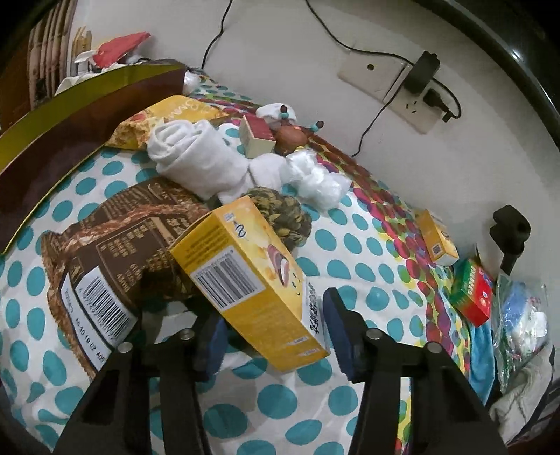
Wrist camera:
- nearer the camera? the spot at pixel (194, 135) or the spot at pixel (282, 305)
= spot at pixel (282, 305)
- Give a pixel on a barcode, and its distance along the optical axis in centimeters. If something is missing from the image, reply none.
= (245, 277), 8.4cm
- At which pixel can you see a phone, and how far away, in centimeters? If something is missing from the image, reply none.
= none
